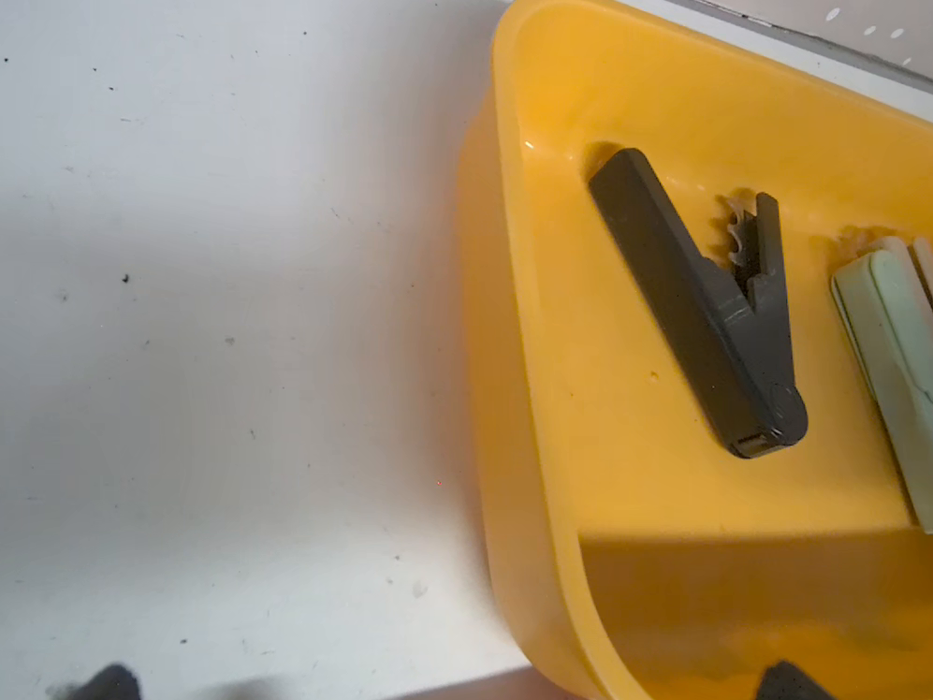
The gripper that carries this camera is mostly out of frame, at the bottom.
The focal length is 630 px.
Operator question: is the black pruning pliers near 721,314 on the right of the gripper? Yep.
Which way is the yellow storage box near 683,564, left or right of the gripper jaws? Right.
The black pruning pliers near 721,314 — how far ahead of the fingertips along the approach axis? 18.6 cm.
Along the approach direction, how far is the yellow storage box near 683,564 past the fingertips? 12.5 cm.
